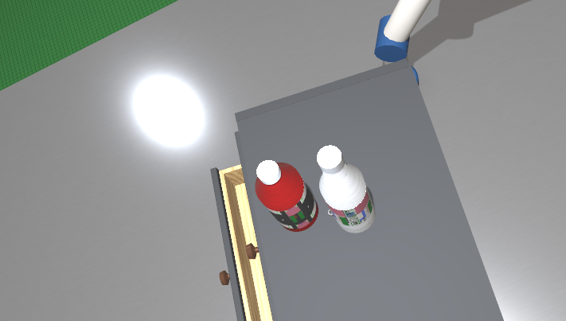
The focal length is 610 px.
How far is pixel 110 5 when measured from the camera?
8.622 ft

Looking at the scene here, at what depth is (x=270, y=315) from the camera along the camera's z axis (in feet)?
3.700

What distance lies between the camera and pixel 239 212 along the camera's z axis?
121.3cm

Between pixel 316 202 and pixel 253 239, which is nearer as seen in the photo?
pixel 316 202

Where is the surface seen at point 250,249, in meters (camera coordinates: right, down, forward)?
(-0.054, 0.147, 1.009)

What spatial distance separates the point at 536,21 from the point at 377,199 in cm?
69.8

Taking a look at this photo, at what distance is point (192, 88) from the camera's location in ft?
4.985

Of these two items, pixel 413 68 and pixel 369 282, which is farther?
pixel 413 68

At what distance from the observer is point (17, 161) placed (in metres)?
1.567

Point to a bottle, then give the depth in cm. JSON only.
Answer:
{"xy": [345, 191], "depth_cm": 78.3}

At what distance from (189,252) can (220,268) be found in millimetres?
83

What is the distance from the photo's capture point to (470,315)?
33.19 inches

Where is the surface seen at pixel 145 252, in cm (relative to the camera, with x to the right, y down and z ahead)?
(-31.1, 20.9, 138.1)

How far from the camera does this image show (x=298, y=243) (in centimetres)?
94.1

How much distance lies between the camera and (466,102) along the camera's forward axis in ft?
4.360

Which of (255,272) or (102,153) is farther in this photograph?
(102,153)

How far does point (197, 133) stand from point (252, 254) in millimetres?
531

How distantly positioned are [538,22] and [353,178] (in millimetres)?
813
